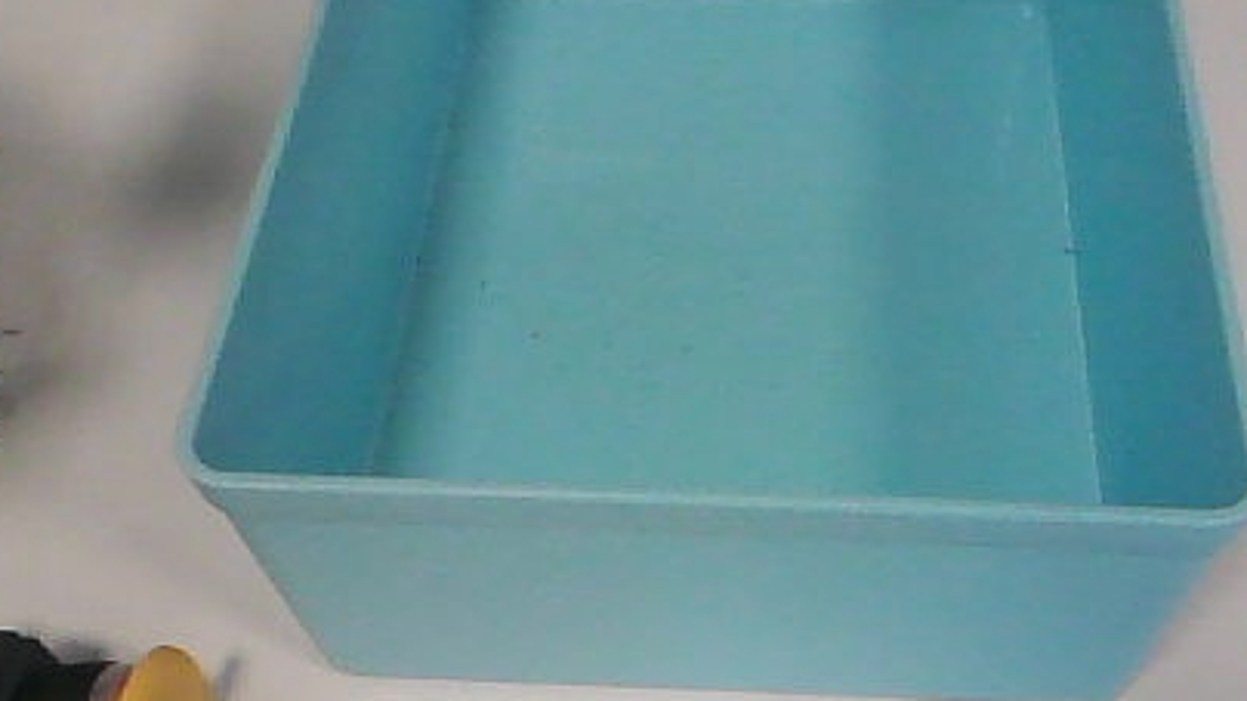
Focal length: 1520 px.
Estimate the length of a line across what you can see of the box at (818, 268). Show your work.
Actual size ≈ 23.4 cm
Edge pixels: (242, 268), (1220, 268)
Size in the image = 1220 - 242 = 978 px
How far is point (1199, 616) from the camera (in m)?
0.43
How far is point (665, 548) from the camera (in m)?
0.34
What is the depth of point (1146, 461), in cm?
40.0
